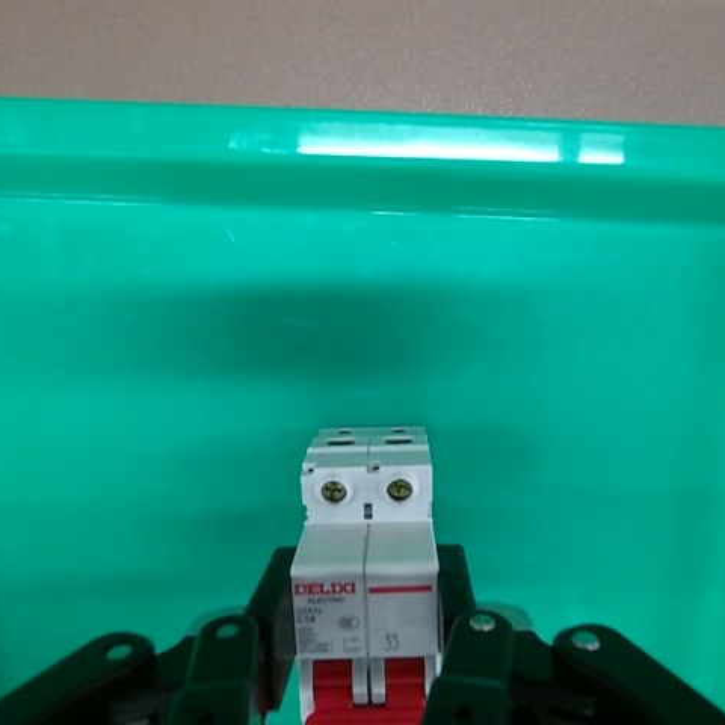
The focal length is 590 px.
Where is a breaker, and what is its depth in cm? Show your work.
Position in the image: (364, 570)
Edge pixels: (292, 579), (437, 573)
Apparent size = √((437 - 292)² + (579 - 573)²) = 145 px
Actual size ≈ 3.5 cm
Depth = focal length · actual size / apparent size = 590 · 3.5 / 145 = 14.2 cm
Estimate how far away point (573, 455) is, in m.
0.199
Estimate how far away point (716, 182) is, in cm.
15.9
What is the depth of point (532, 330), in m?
0.191
